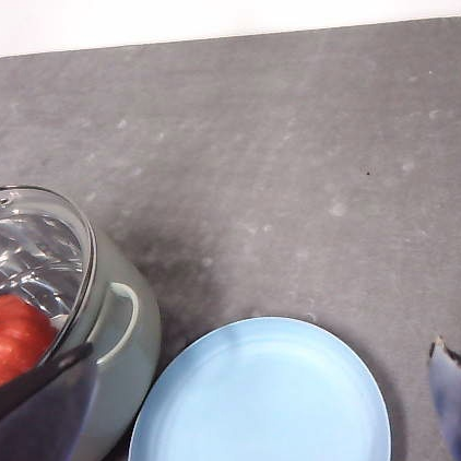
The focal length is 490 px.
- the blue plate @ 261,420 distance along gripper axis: 20.6 centimetres
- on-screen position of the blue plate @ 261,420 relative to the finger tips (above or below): below
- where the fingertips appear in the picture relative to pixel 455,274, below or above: below
